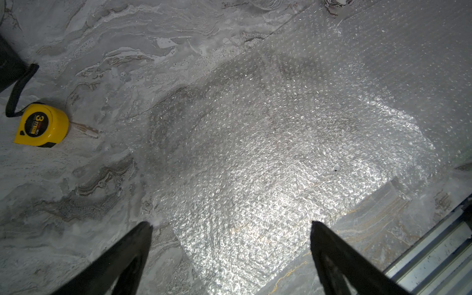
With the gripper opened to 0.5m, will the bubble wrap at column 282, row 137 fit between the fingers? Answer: Yes
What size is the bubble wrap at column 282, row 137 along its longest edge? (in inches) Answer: 16.4in end to end.
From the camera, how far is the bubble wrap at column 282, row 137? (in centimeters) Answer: That's 27.6cm.
